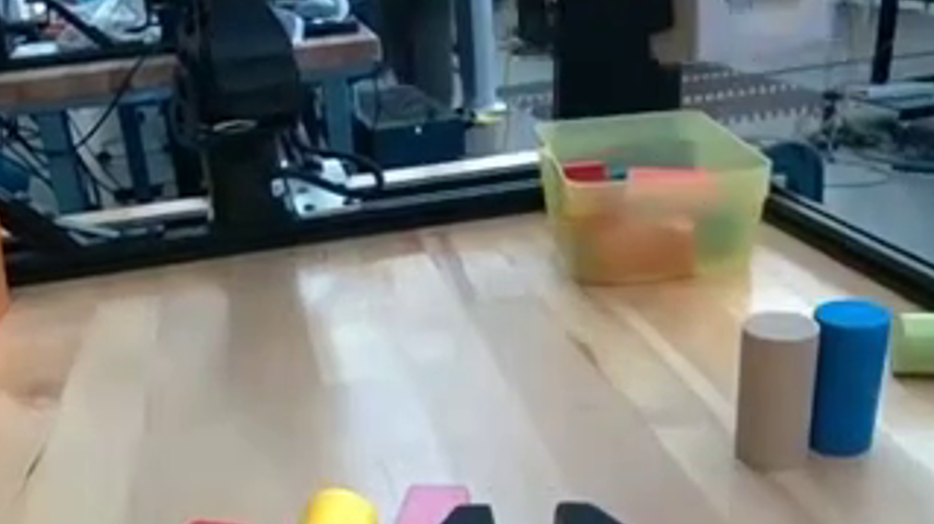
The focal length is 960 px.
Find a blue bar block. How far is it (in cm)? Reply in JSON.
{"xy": [856, 326], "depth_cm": 37.8}
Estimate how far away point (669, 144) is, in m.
0.713
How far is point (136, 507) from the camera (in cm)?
42.2
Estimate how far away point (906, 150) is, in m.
3.657
